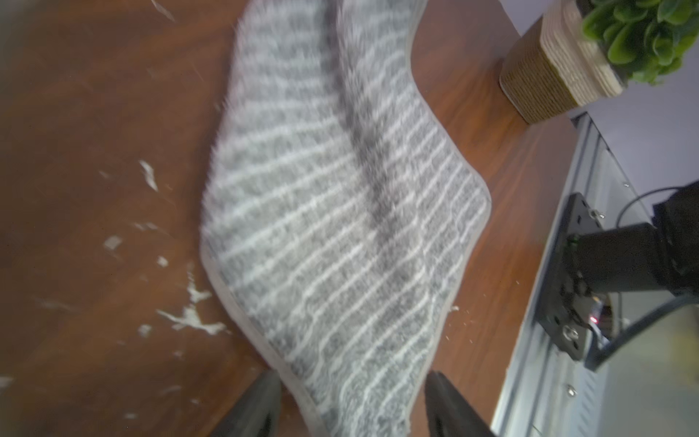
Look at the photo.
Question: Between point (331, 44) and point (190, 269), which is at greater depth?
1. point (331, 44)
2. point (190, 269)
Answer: 1

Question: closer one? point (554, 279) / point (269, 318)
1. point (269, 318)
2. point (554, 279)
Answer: 1

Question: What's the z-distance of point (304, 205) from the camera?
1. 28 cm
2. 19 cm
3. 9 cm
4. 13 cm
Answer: 4

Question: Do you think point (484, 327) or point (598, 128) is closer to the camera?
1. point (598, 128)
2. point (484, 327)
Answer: 2

